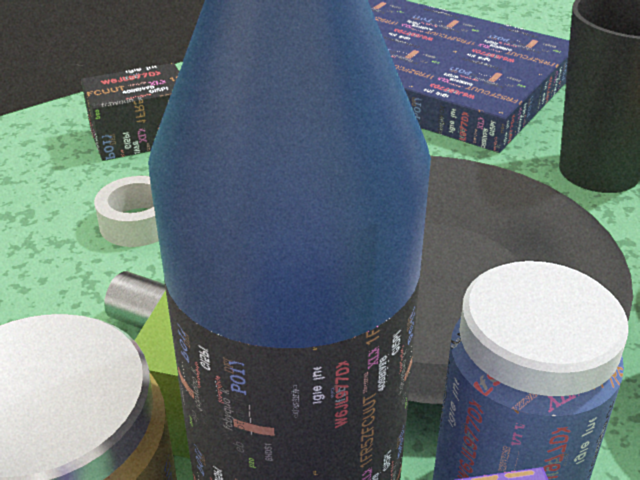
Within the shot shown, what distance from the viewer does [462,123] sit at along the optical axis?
1.915 ft

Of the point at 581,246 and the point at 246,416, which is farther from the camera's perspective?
the point at 581,246

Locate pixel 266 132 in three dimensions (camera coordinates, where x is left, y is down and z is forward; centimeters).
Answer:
(1.2, -2.5, 19.2)

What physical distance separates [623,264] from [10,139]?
1.364 feet

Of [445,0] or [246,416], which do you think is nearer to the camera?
[246,416]

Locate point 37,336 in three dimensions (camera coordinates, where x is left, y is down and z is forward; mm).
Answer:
(99, 34, 296)

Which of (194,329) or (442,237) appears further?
(442,237)

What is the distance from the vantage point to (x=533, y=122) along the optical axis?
2.014ft

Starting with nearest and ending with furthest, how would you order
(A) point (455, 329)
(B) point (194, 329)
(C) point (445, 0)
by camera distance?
1. (B) point (194, 329)
2. (A) point (455, 329)
3. (C) point (445, 0)

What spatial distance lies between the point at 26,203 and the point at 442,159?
264 millimetres

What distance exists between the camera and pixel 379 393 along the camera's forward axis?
245 millimetres

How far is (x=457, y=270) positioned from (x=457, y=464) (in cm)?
17.5

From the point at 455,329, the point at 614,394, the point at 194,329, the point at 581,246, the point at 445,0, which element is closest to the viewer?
the point at 194,329

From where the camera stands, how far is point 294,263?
203mm

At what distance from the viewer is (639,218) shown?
52.0 centimetres

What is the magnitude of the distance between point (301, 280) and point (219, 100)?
1.87 inches

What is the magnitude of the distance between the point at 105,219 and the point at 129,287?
7.6cm

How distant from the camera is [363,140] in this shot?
0.20m

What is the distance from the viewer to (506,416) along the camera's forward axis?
282 millimetres

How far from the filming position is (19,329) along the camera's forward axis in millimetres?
299

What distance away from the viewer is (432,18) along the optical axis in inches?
27.29

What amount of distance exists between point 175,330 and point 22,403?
0.217 ft

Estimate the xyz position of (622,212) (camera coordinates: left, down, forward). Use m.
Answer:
(-0.189, -0.017, 0.525)
